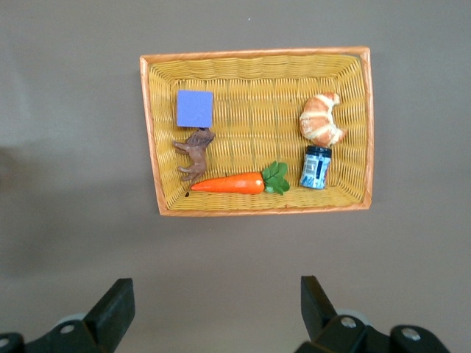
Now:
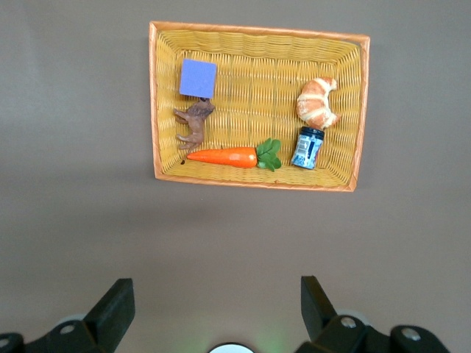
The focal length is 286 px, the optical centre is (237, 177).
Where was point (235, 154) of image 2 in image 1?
[240, 181]
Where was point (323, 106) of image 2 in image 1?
[328, 123]
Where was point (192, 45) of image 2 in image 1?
[185, 74]
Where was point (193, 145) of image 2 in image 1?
[196, 176]
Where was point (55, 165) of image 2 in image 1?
[56, 210]
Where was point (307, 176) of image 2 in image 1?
[319, 197]
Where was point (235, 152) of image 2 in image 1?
[241, 179]
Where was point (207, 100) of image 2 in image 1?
[207, 129]
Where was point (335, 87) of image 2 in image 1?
[338, 102]
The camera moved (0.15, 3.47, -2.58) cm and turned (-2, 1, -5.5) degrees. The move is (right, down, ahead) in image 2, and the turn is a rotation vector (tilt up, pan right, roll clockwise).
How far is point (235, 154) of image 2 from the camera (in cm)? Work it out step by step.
Same point in image 1: (240, 181)
Lens distortion: small
Without the rotation = (240, 181) rotated by (2, -1, 5.5) degrees = (235, 171)
Parallax in y = 171 - 154 = 17 px
Pixels from centre = 171 - 177 = -6 px
Depth = (focal length · move down - pixels from centre · move ahead) / parallax = (286 · 3.47 - (-6) · (-2.58)) / 17 = (992.42 - 15.48) / 17 = 976.94 / 17 = 57.5 cm
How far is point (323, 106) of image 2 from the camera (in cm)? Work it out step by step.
Same point in image 1: (328, 123)
Lens distortion: small
Without the rotation = (328, 123) rotated by (2, -1, 5.5) degrees = (328, 122)
Parallax in y = 122 - 106 = 16 px
Pixels from centre = 122 - 177 = -55 px
Depth = (focal length · move down - pixels from centre · move ahead) / parallax = (286 · 3.47 - (-55) · (-2.58)) / 16 = (992.42 - 141.9) / 16 = 850.52 / 16 = 53.2 cm
